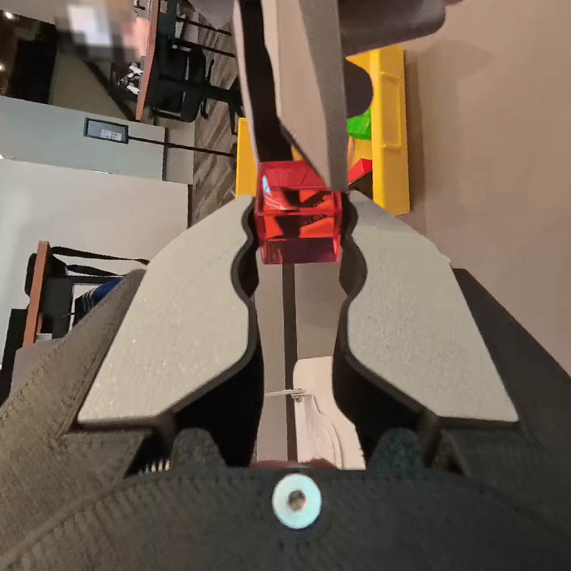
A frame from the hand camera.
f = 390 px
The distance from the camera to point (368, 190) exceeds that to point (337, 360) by 32.6 cm.
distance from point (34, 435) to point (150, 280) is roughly 3.6 cm
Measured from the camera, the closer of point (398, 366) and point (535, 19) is point (398, 366).
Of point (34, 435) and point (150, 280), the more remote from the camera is point (150, 280).
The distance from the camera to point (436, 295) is 8.5 cm.
